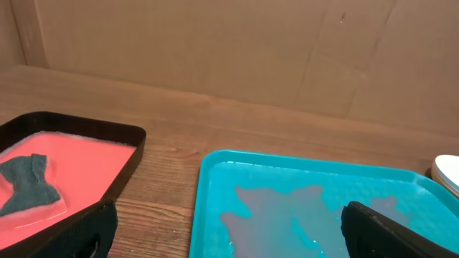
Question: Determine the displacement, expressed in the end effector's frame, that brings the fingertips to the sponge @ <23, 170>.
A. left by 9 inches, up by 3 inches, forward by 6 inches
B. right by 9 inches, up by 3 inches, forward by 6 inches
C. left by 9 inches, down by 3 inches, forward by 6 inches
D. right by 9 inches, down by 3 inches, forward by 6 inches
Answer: C.

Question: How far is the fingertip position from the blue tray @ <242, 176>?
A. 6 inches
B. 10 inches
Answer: B.

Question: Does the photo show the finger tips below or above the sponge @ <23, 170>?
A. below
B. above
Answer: A.

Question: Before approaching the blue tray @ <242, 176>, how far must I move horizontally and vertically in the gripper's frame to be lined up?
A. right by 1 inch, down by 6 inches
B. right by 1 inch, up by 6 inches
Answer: A.

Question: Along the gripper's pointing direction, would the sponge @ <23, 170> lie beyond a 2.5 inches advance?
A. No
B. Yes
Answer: B.

